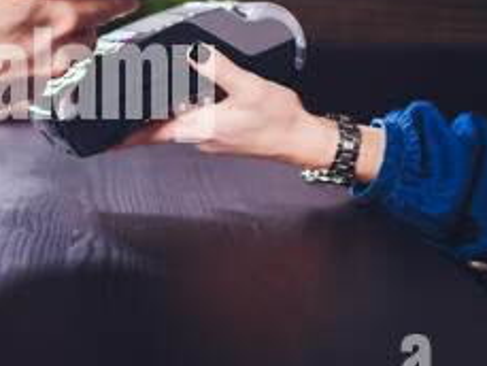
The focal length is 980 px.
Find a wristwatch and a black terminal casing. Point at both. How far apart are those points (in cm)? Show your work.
Wristwatch: at (341, 158), depth ≈ 67.1 cm
Black terminal casing: at (175, 32), depth ≈ 62.2 cm
Difference in the image plane ≈ 14.3 cm
Depth difference = 67.1 − 62.2 = 4.9 cm
Total distance = √(difference in the image plane² + depth difference²) = √(14.3² + 4.9²) = 15.1 cm
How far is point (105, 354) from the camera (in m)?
0.461
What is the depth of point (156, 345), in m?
0.468
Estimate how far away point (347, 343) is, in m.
0.475
